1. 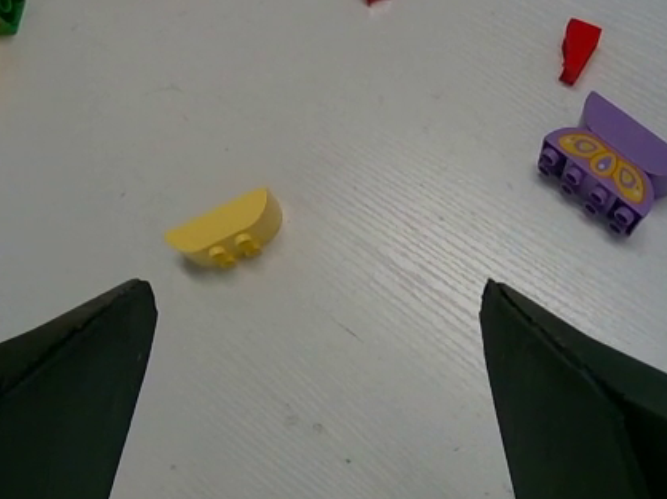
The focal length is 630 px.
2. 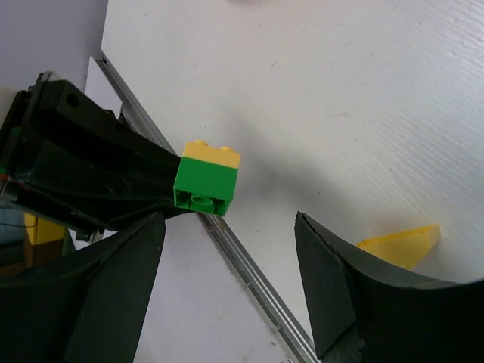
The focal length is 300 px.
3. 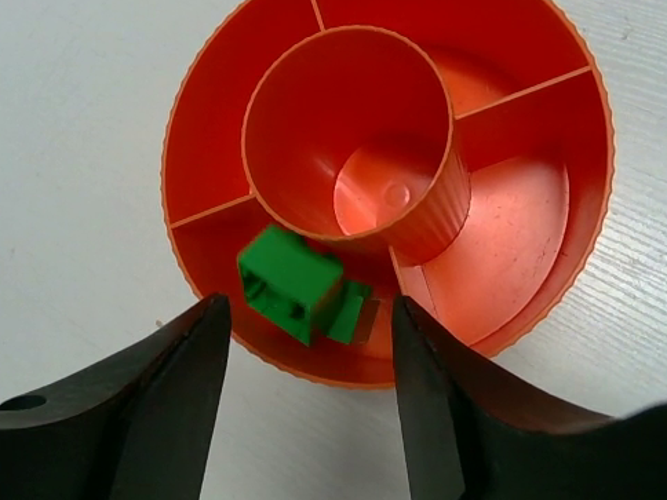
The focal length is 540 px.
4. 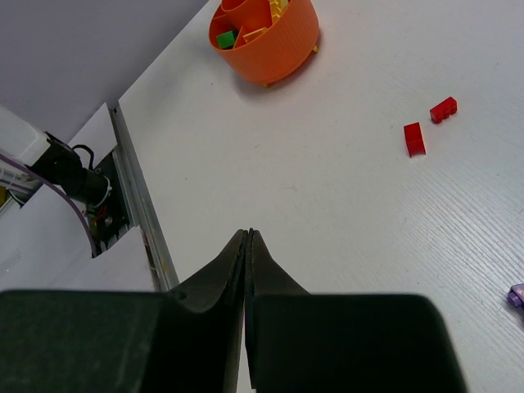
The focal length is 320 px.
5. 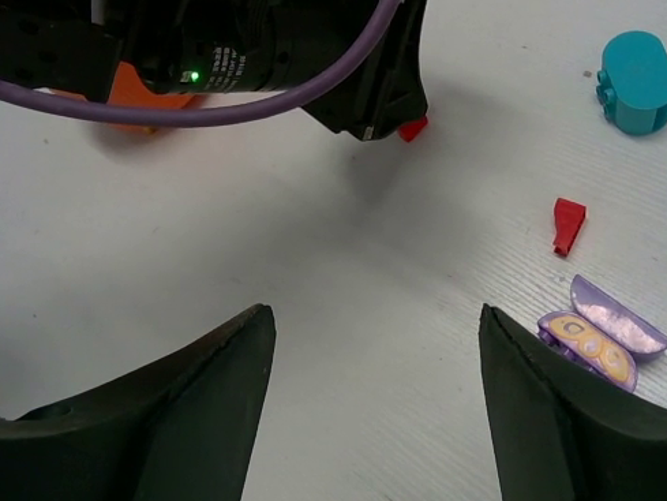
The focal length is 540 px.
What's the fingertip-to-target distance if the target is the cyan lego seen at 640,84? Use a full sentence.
The gap from the gripper tips to the cyan lego seen at 640,84 is around 28.4 cm.
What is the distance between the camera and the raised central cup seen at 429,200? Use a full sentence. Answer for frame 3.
The distance between the camera and the raised central cup seen at 429,200 comes out to 14.9 cm.
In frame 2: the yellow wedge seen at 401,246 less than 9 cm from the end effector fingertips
no
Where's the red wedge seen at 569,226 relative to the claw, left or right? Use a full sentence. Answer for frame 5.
The lateral correction needed for the red wedge seen at 569,226 is to the right.
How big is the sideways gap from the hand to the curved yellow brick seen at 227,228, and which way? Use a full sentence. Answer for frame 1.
The left/right gap between the gripper fingers and the curved yellow brick seen at 227,228 measures 5.8 cm to the left.
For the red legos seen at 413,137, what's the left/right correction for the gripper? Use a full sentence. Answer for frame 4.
The off-center distance of the red legos seen at 413,137 from the gripper centerline is 16.5 cm to the right.
